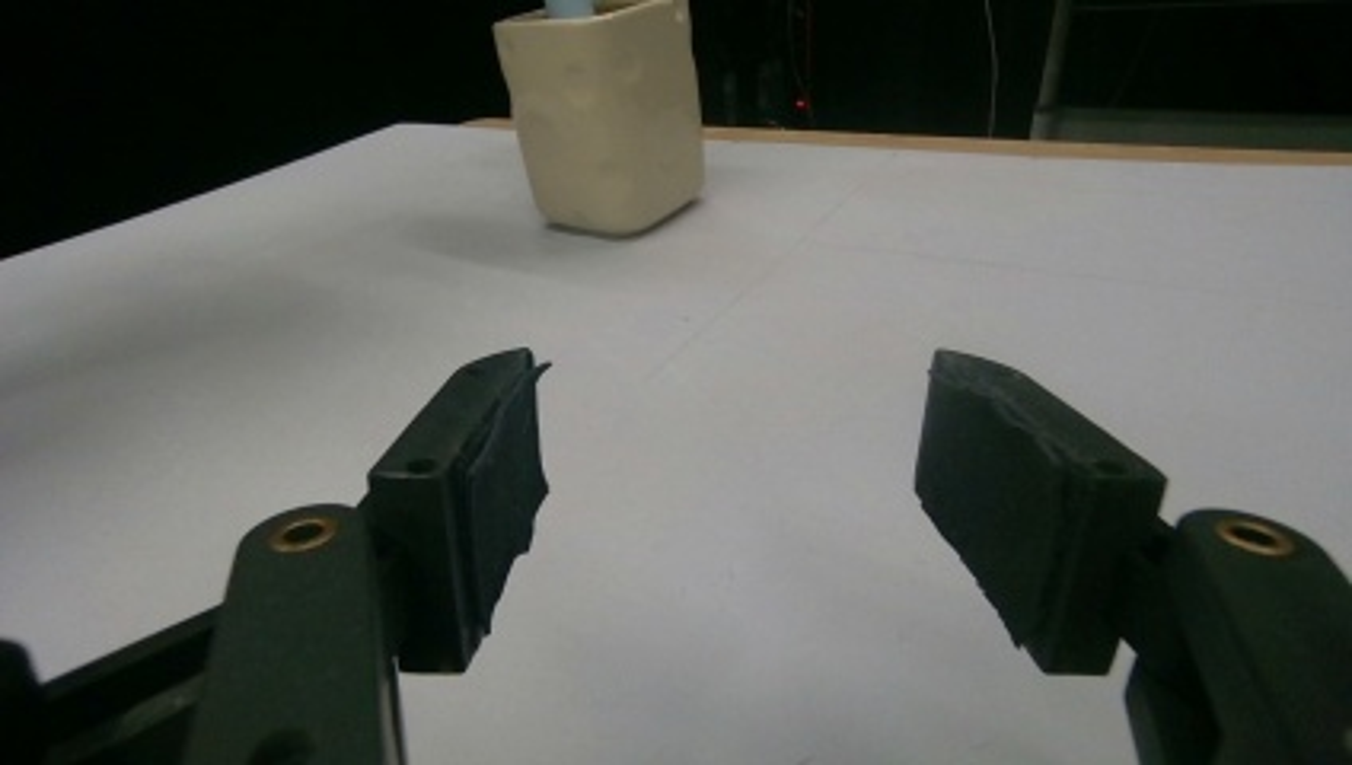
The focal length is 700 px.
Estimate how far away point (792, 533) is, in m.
0.186
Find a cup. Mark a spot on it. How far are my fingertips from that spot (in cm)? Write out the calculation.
Where the fingertips would meet: pixel (729, 422), depth ≈ 11.2 cm
Cup: pixel (604, 109), depth ≈ 32.6 cm
Ahead = object depth - fingertip depth = 32.6 - 11.2 = 21.4 cm
Right of the fingertips ≈ -4.2 cm
Down from the fingertips ≈ -13.5 cm
Total distance = √(ahead² + right² + down²) = √(21.4² + (-4.2)² + (-13.5)²) = 25.6 cm
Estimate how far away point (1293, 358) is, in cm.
21.8
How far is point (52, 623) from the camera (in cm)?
19.0
